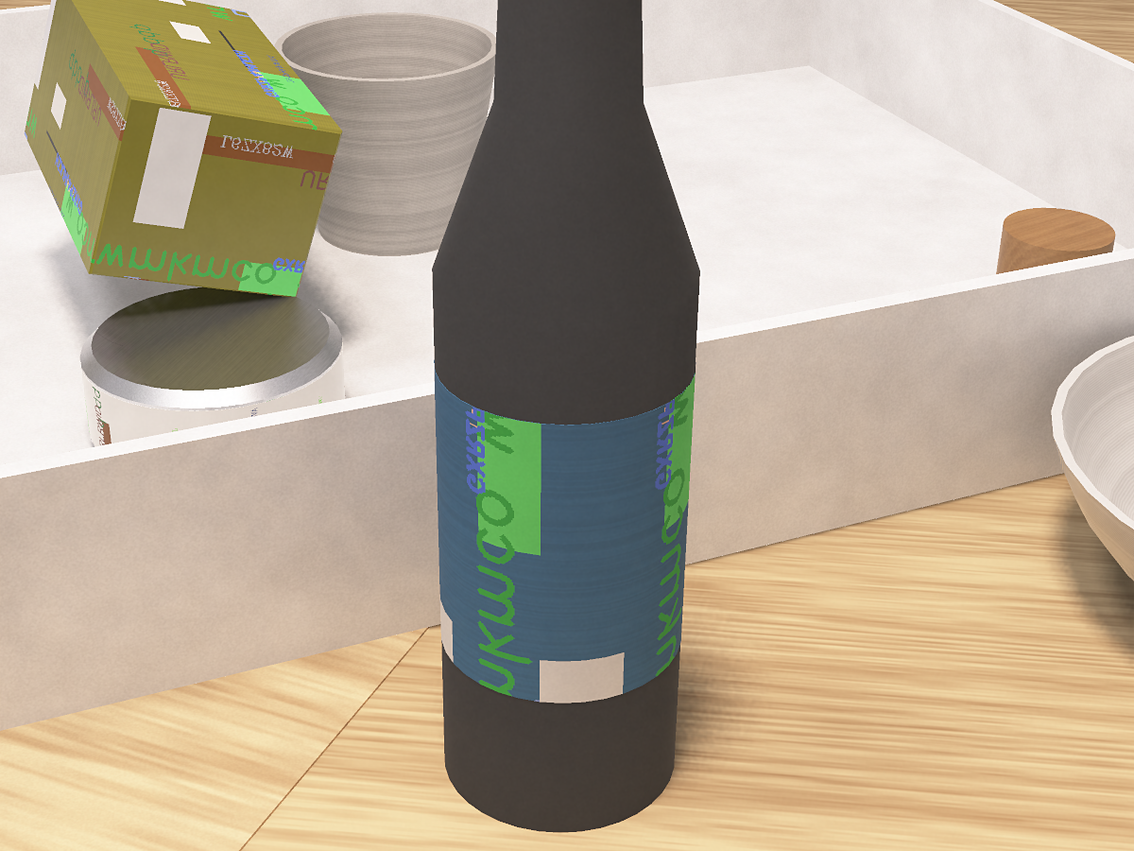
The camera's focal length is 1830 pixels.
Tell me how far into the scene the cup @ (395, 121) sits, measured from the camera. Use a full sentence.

Seen from the camera, the cup @ (395, 121) lies at a depth of 70.3 centimetres.

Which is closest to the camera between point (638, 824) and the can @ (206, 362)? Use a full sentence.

Between the can @ (206, 362) and point (638, 824), the nearer to the camera turns out to be point (638, 824).

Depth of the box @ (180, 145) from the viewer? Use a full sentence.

The camera is separated from the box @ (180, 145) by 58.1 centimetres.

